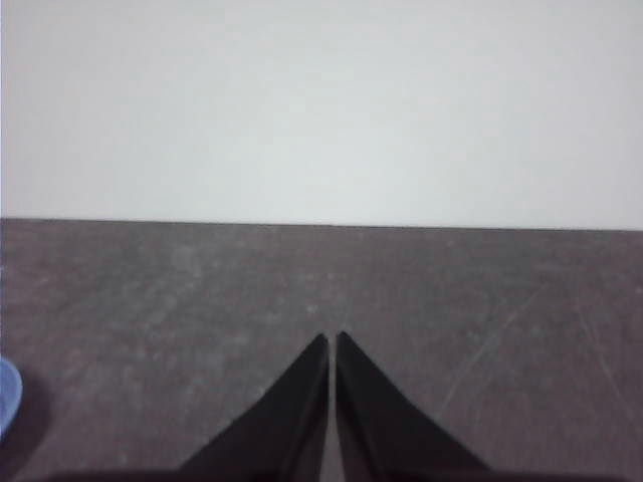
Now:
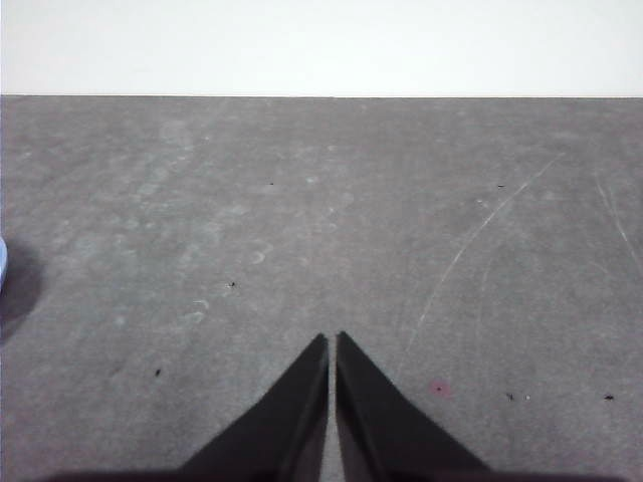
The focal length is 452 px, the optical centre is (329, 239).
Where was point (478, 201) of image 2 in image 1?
[469, 334]
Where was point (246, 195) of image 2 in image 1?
[249, 324]
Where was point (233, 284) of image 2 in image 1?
hidden
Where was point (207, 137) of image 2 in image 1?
[215, 263]
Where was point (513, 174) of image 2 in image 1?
[501, 306]
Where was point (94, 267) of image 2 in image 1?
[101, 401]
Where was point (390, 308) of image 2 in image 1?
hidden
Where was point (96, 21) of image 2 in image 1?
[123, 158]
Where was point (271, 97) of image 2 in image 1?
[276, 225]
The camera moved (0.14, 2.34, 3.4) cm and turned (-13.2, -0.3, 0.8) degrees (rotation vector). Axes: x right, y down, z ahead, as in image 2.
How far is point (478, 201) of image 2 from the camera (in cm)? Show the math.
In image 1: (469, 334)
Lens distortion: small
Without the rotation = (469, 334) rotated by (13.2, 0.3, -0.8) degrees = (469, 227)
Shift in y = 227 - 201 = 26 px
Pixels from centre = 227 - 239 = -12 px
Depth = (focal length · move down - pixels from centre · move ahead) / shift = (452 · 2.34 - (-12) · 3.4) / 26 = (1057.68 - (-40.8)) / 26 = 1098.48 / 26 = 42.2 cm
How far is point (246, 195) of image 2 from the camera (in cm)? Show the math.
In image 1: (249, 324)
Lens distortion: small
Without the rotation = (249, 324) rotated by (13.2, 0.3, -0.8) degrees = (253, 220)
Shift in y = 220 - 195 = 25 px
Pixels from centre = 220 - 239 = -19 px
Depth = (focal length · move down - pixels from centre · move ahead) / shift = (452 · 2.34 - (-19) · 3.4) / 25 = (1057.68 - (-64.6)) / 25 = 1122.28 / 25 = 44.9 cm
